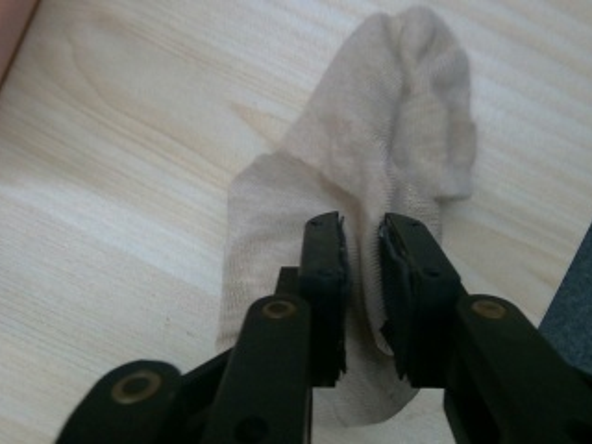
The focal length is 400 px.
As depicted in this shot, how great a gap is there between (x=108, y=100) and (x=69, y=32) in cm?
3.0

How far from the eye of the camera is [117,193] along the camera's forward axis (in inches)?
6.33

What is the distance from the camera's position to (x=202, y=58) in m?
0.156

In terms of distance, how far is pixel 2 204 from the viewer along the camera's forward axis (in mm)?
164

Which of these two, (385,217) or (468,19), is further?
(468,19)

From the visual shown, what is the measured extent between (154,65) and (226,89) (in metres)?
0.029

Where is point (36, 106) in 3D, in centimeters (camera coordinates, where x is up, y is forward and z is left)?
(4.4, 16.2, 9.9)

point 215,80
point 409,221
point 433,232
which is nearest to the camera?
point 409,221

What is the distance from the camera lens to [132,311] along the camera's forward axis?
162mm

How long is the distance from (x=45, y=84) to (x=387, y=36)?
13.0 centimetres

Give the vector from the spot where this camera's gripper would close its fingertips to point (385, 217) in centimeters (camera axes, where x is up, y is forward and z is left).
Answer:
(0.8, -0.2, -0.7)

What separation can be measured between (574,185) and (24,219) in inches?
8.43

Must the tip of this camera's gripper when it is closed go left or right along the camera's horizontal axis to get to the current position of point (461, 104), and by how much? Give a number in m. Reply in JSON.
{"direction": "right", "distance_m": 0.045}

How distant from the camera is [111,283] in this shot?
163mm

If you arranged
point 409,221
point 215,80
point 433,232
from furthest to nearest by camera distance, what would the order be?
1. point 215,80
2. point 433,232
3. point 409,221

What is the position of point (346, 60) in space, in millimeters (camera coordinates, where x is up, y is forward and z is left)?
(56, 138, -18)

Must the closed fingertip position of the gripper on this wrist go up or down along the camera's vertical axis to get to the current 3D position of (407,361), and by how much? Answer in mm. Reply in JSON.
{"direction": "down", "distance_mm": 21}

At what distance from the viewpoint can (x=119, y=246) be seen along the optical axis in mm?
162

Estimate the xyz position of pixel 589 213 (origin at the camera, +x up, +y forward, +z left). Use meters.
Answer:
(0.003, 0.147, -0.114)

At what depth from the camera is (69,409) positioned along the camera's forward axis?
16.6cm

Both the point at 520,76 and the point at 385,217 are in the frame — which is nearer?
the point at 385,217

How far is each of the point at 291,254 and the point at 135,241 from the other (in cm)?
6.7

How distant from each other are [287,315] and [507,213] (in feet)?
0.383

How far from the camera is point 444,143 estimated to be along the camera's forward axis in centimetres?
13.0

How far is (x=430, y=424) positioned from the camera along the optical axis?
15.5 centimetres

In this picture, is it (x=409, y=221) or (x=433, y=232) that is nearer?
(x=409, y=221)

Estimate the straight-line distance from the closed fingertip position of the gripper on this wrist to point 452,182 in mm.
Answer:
46
